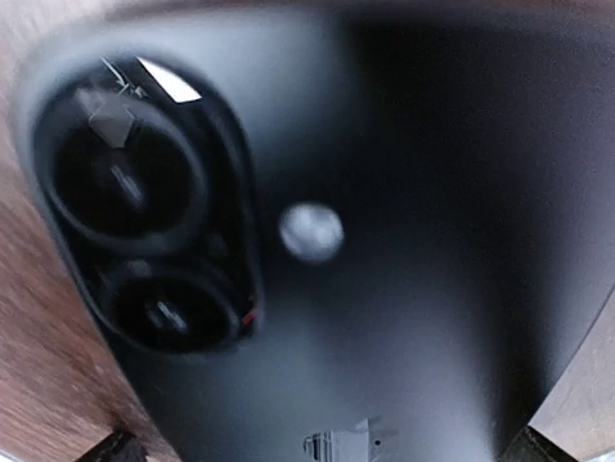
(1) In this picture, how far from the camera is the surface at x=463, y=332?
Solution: 6.0 cm
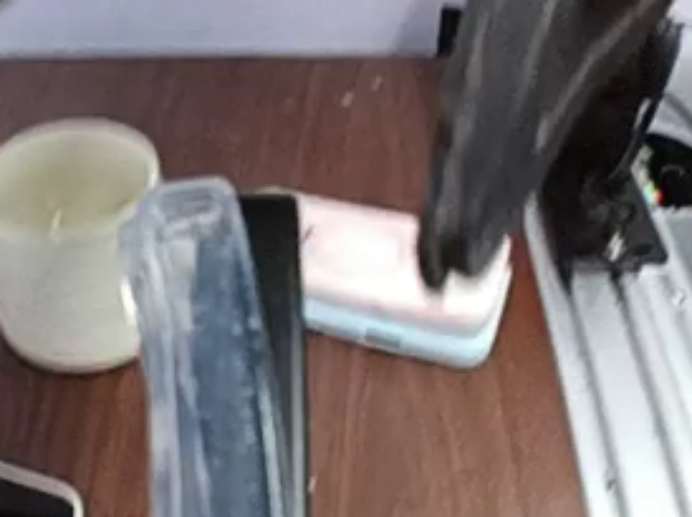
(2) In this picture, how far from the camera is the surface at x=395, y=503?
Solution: 36.1 cm
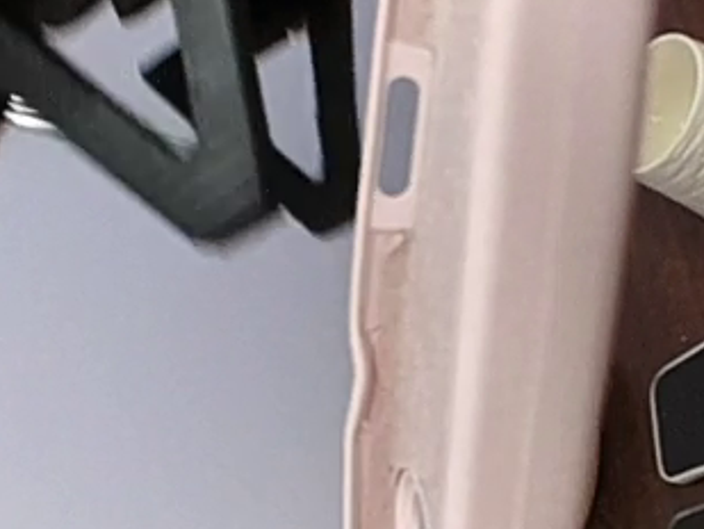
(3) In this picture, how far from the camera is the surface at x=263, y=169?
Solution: 12.0 cm
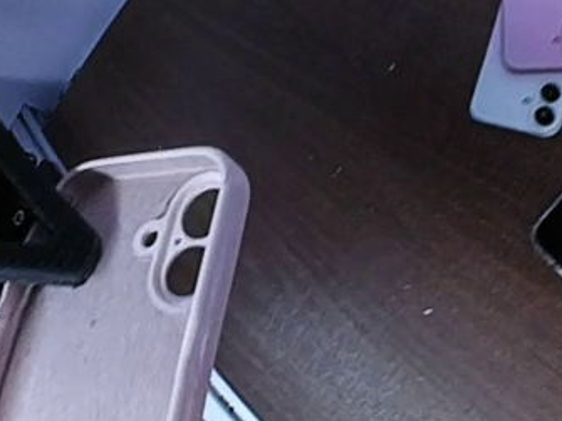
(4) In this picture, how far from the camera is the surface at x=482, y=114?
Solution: 38.8 cm
